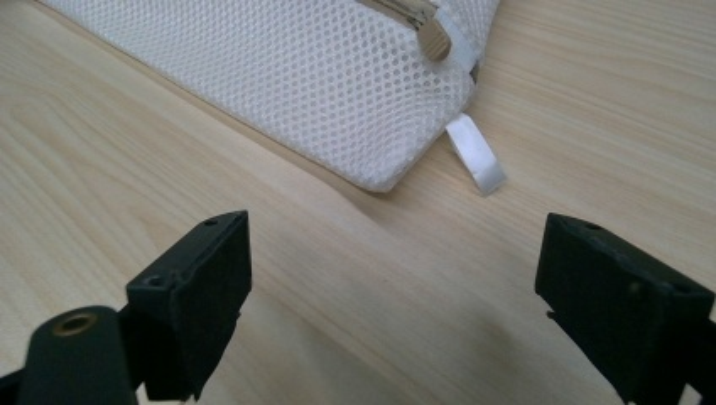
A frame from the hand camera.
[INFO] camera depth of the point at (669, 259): 4.8 inches
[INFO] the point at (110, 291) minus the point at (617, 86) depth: -1.7 inches
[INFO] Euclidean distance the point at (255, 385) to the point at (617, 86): 7.5 inches
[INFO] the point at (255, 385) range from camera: 4.2 inches
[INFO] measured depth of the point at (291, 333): 4.4 inches
